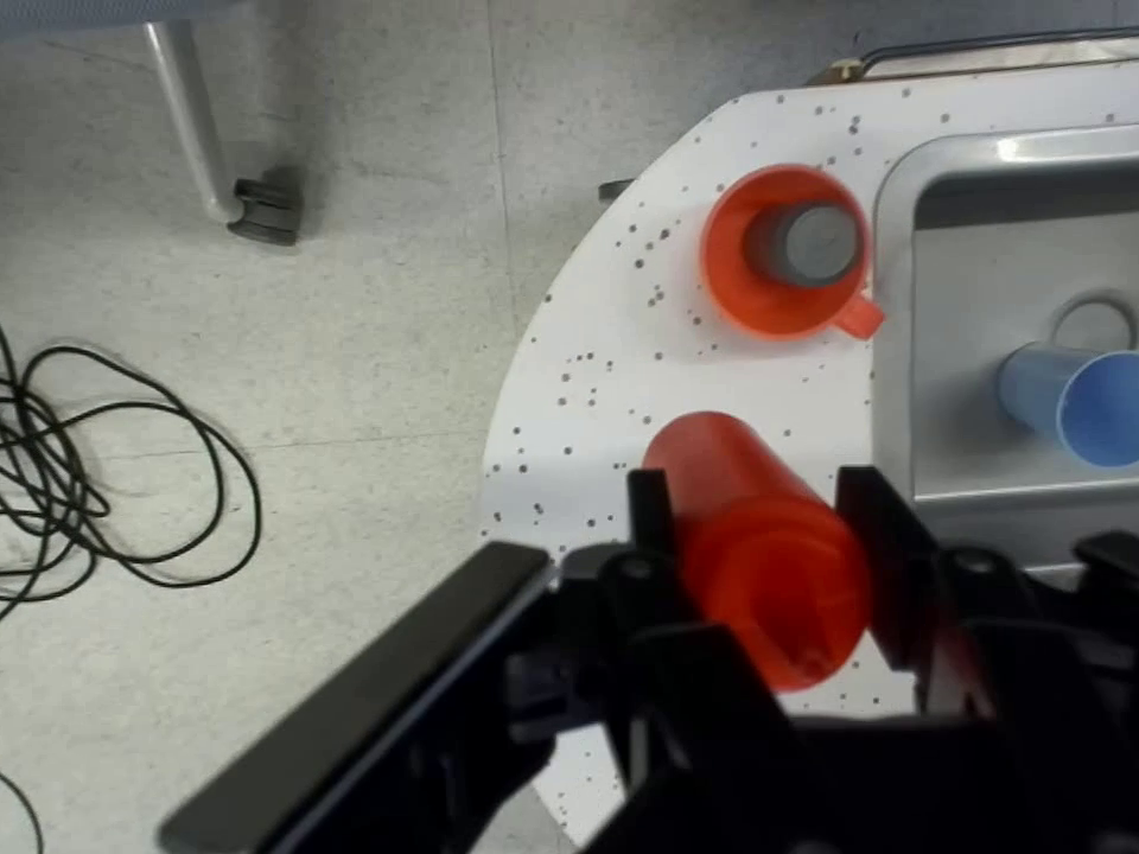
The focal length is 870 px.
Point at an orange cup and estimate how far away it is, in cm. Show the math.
Location: (783, 312)
Opposite edges: (790, 164), (793, 338)
Size in the image = sqrt((793 - 790)**2 + (338 - 164)**2) = 174 px
Physical size ~ 5.7 cm
Distance from the camera = focal length * physical size / size in the image = 870 * 5.7 / 174 = 28.5 cm
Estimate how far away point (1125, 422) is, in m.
0.354
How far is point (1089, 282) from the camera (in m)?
0.400
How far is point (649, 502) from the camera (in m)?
0.148
